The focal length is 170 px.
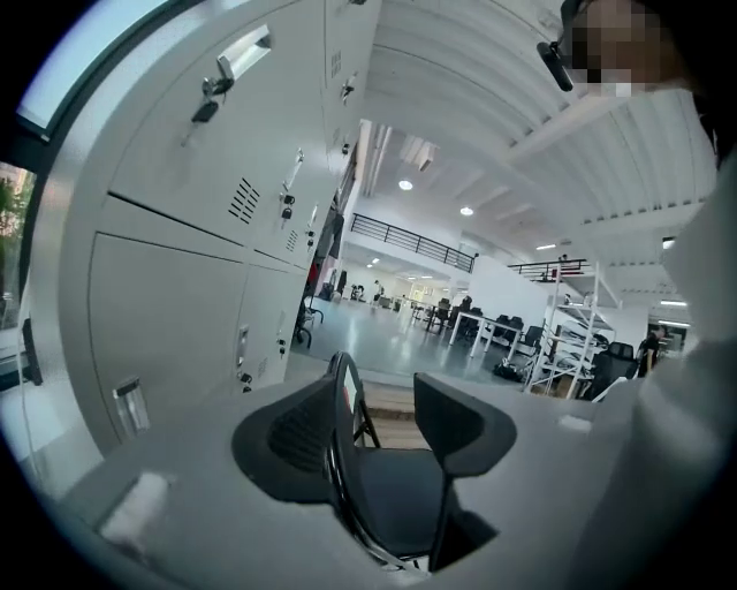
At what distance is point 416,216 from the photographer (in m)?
5.706

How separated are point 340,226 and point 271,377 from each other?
1598mm

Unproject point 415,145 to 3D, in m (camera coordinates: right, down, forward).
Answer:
(1.261, -4.100, 4.007)

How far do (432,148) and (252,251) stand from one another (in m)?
5.542

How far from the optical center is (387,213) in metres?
5.655

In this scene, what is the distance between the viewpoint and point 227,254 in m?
0.234

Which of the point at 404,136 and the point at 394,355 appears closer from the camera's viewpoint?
the point at 394,355

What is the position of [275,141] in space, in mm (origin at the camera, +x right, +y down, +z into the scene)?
(-172, -271, 233)

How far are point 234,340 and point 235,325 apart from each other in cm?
3.5

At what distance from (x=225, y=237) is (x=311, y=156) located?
1.187 ft

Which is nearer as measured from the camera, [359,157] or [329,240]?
[329,240]

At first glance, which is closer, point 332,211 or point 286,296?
point 286,296

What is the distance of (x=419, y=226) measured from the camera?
572.9 cm

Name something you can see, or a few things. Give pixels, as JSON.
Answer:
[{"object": "chair", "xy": [393, 496]}]

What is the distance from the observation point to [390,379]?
1418 millimetres

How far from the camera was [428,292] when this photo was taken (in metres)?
5.955

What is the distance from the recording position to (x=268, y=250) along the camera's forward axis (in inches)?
15.00

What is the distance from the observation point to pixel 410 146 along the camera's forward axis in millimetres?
4096
